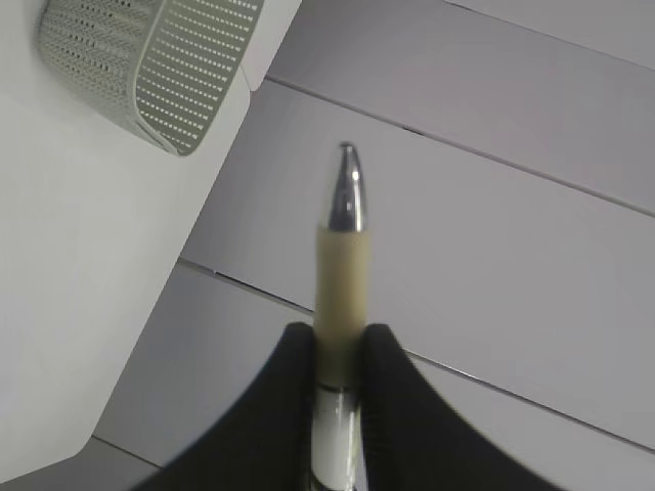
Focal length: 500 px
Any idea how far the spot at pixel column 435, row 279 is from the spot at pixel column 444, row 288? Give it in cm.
2.4cm
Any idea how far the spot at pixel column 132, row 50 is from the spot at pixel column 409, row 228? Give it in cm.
68.6cm
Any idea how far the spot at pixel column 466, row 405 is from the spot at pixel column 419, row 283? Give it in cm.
22.9cm
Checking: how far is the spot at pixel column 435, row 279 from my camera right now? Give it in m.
0.942m
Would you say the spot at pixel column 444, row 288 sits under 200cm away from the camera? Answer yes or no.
yes
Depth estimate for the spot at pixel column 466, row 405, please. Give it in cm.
90.5cm
